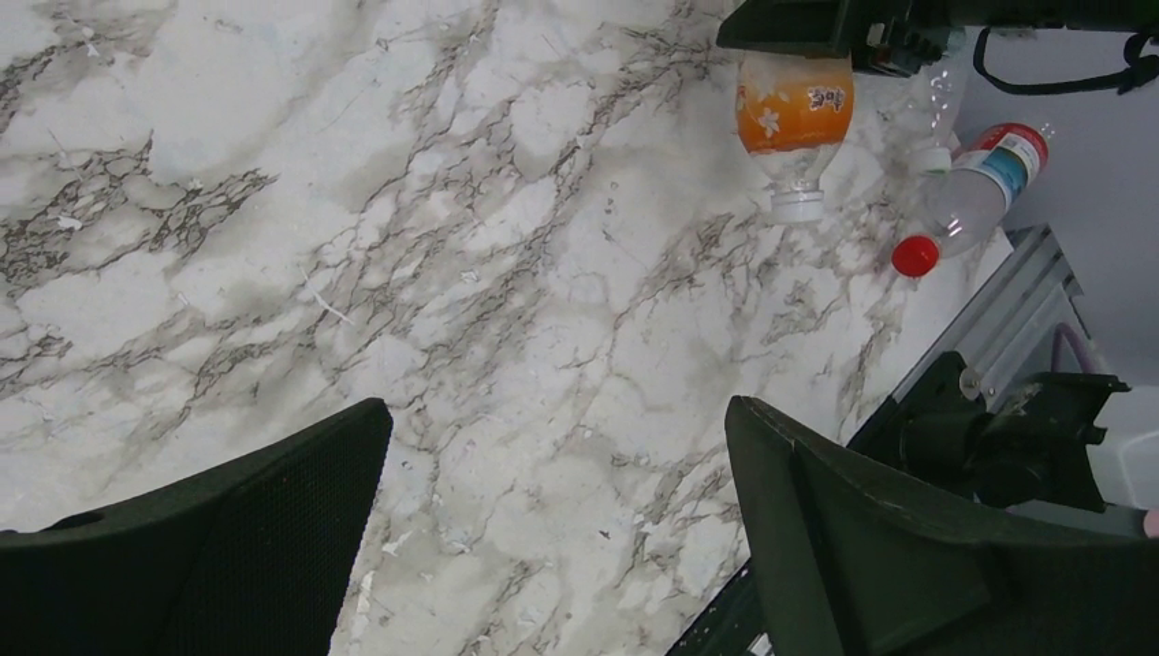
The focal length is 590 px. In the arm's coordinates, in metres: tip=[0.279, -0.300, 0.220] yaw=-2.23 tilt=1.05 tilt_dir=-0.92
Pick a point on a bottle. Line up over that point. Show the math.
Bottle: at (794, 89)
Spot straight below the gripper: (414, 408)
Error right in the image: about 0.172 m
Error up in the image: about 0.170 m
Image right, in the arm's axes = (cos(yaw), sin(yaw)) = (cos(-2.23), sin(-2.23)) = (-0.612, -0.790)
Image up, in the arm's axes = (-sin(yaw), cos(yaw)) = (0.790, -0.612)
Move = error right * image right + error up * image up = 0.172 * (-0.612, -0.790) + 0.170 * (0.790, -0.612) = (0.029, -0.240) m
Goal = tip + move = (0.279, -0.300) + (0.029, -0.240) = (0.308, -0.540) m
Length of the move = sqrt(0.029^2 + (-0.240)^2) = 0.242 m
Lined up already (within 0.02 m)? 0.242 >= 0.02, so no
